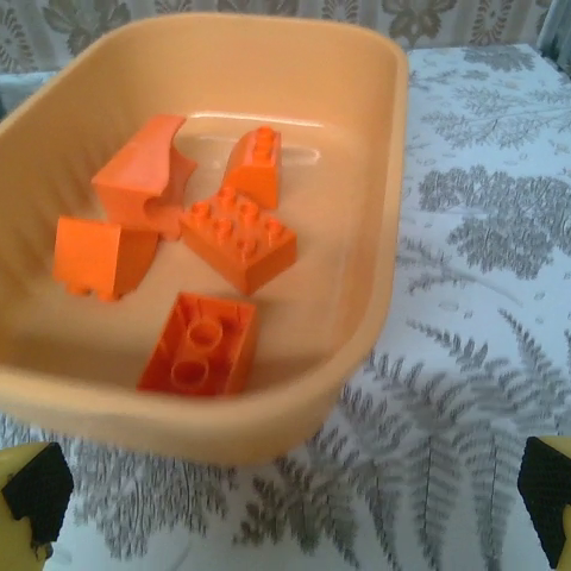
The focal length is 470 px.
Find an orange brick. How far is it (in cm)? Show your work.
Location: (244, 243)
Opposite edges: (198, 202), (279, 272)
Size in the image = sqrt((279 - 198)^2 + (272 - 202)^2) = 107 px
Physical size: about 5.0 cm
Depth = focal length * physical size / size in the image = 470 * 5.0 / 107 = 22.0 cm
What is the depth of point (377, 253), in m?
0.14
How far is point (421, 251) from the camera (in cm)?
23.4
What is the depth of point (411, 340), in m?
0.20
